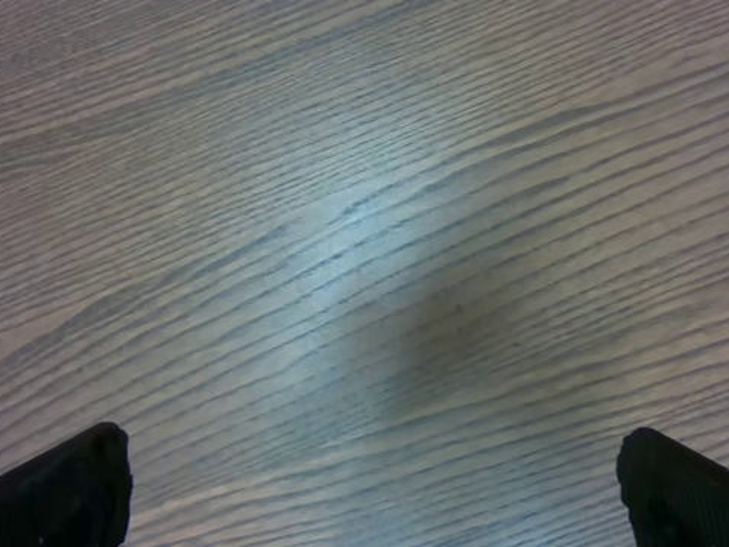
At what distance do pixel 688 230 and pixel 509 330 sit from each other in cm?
10.7

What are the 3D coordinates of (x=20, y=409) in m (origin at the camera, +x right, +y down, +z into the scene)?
(-0.194, 0.077, 0.285)

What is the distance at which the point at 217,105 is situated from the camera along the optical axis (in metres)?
0.27

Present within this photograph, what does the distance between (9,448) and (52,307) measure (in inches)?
3.35

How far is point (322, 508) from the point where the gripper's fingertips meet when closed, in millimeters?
201

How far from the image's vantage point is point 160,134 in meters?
0.27

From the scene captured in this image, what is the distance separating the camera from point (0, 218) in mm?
282

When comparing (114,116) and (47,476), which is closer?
(47,476)

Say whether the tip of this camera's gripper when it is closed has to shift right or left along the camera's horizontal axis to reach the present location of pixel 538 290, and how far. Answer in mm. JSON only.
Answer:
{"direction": "right", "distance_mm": 88}

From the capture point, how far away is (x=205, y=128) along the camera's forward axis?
0.885 ft

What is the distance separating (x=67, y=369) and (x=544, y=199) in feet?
0.91

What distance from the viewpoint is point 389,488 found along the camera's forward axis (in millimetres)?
267

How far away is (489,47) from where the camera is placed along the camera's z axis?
0.835 feet

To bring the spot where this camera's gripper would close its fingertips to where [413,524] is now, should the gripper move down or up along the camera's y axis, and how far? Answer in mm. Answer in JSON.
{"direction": "down", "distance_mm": 102}

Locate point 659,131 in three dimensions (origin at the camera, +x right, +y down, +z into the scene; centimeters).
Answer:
(15.4, -7.4, 24.8)

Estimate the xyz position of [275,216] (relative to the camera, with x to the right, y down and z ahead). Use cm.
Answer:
(-4.8, -3.1, 26.8)

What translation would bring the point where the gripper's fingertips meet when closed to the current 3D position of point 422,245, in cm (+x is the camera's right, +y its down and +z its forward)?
(2.7, -4.9, 16.6)

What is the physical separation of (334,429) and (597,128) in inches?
8.34

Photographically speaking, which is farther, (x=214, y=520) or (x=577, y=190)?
(x=214, y=520)

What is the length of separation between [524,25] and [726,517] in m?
0.25

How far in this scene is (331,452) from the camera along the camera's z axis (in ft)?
0.88

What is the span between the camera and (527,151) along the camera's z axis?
25.4cm

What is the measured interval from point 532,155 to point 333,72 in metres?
0.11

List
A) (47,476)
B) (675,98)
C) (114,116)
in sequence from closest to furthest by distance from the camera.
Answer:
(47,476)
(675,98)
(114,116)

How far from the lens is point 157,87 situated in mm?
272

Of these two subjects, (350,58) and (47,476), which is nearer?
(47,476)

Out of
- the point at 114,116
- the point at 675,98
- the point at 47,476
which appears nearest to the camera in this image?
the point at 47,476
